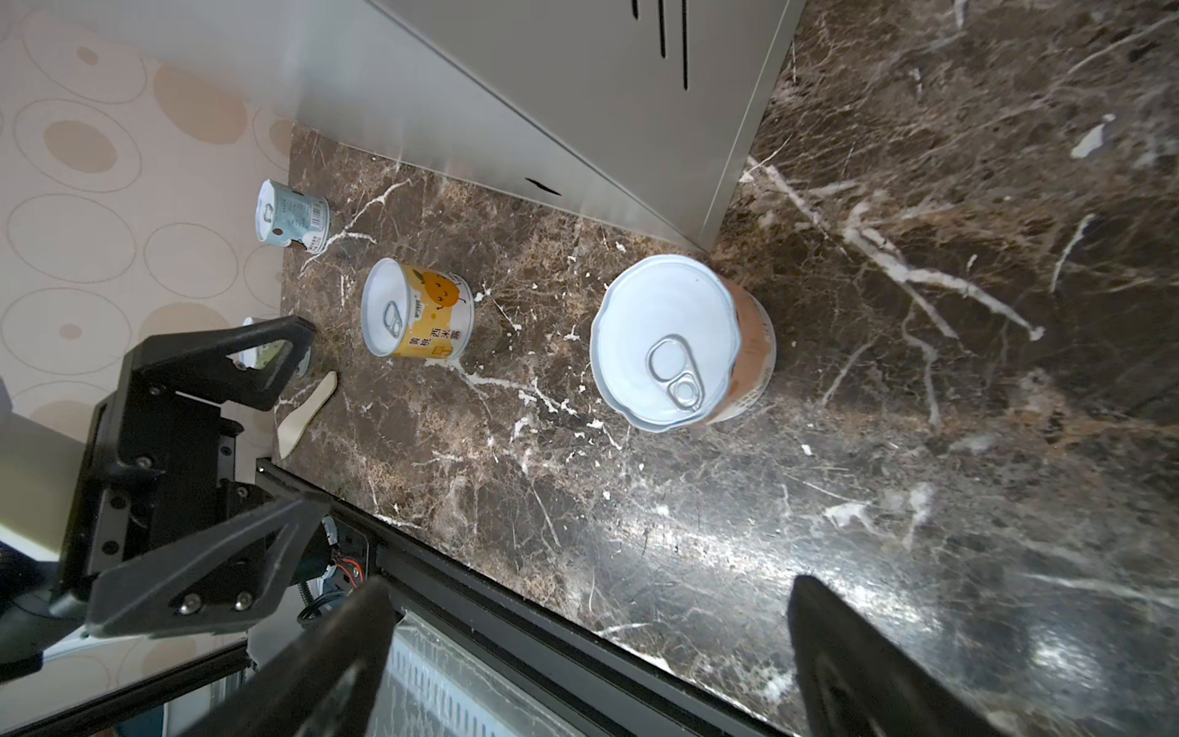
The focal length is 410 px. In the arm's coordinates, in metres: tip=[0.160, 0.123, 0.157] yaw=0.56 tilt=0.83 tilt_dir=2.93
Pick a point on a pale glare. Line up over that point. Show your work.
Pale glare: at (701, 542)
Where the gripper would land: (764, 484)
Gap right in the picture ≈ -0.034 m
Gap up in the picture ≈ -0.034 m
Picture right, in the arm's axes = (cos(yaw), sin(yaw)) = (cos(0.56), sin(0.56)) = (0.847, 0.531)
Picture up, in the arm's axes = (-sin(yaw), cos(yaw)) = (-0.531, 0.847)
Move = gap right × picture right + gap up × picture up = -0.034 × (0.847, 0.531) + (-0.034) × (-0.531, 0.847) = (-0.011, -0.047) m
New position = tip + move = (0.160, 0.123) + (-0.011, -0.047) = (0.149, 0.076) m
Distance to move = √((-0.011)² + (-0.047)²) = 0.048 m
Already lined up (within 0.02 m)? 0.048 ≥ 0.02, so no
